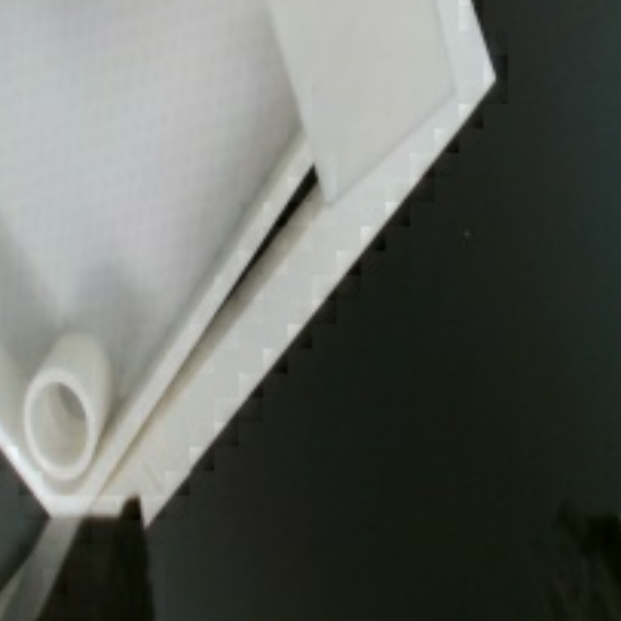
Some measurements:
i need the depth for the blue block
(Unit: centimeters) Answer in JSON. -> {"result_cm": null}
